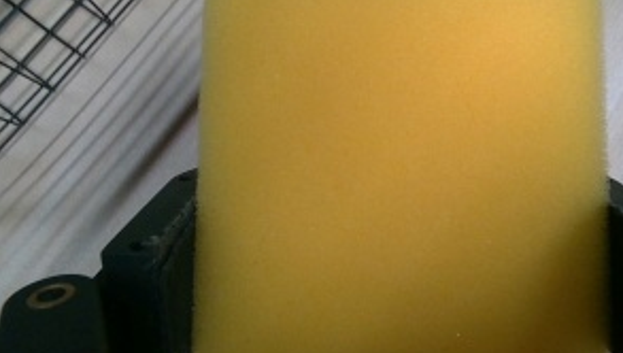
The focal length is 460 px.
Find the difference in distance from the camera, pixel (181, 83) versus pixel (349, 13).
Answer:
6.9 centimeters
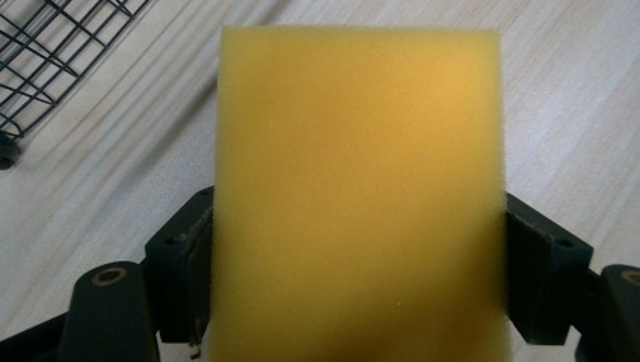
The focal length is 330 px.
Find the difference in distance from the camera, pixel (468, 18) versus pixel (418, 233).
Answer:
3.9 centimeters
